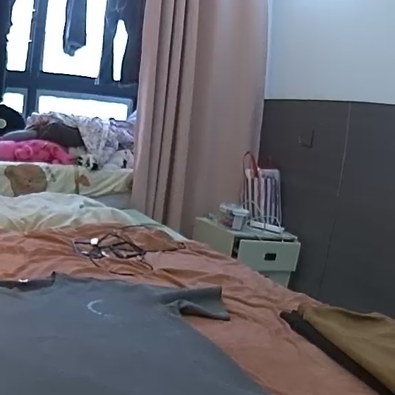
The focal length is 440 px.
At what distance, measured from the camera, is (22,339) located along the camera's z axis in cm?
58.3

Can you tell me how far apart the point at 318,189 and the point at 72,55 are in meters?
1.582

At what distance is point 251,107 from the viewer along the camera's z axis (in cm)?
227.2

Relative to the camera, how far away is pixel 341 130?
190.3cm

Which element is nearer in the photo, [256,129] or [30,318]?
[30,318]

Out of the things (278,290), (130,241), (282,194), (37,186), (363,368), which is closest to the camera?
(363,368)

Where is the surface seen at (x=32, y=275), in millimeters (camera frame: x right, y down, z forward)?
(-383, 177, 946)

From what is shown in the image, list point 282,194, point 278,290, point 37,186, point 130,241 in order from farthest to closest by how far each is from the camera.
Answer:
point 282,194 > point 37,186 > point 130,241 > point 278,290

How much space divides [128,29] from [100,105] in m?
0.643

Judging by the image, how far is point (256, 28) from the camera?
222.0cm

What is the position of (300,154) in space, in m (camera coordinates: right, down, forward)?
(0.519, -0.230, 2.131)

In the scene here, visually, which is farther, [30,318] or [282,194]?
[282,194]

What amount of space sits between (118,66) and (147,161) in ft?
2.700

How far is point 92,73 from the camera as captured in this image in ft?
8.944

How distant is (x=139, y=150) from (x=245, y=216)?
56.9 cm

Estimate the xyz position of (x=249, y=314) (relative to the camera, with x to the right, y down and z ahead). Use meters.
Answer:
(0.112, 0.238, 0.878)

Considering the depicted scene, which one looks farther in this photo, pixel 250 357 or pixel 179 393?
pixel 250 357

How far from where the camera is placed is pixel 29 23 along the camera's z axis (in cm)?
253.9

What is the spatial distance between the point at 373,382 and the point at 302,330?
0.634 feet

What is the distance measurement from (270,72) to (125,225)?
137.7 cm

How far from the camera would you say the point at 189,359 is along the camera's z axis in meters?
0.607

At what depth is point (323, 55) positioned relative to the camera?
2.002 m

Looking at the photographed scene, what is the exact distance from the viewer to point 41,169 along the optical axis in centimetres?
191.4
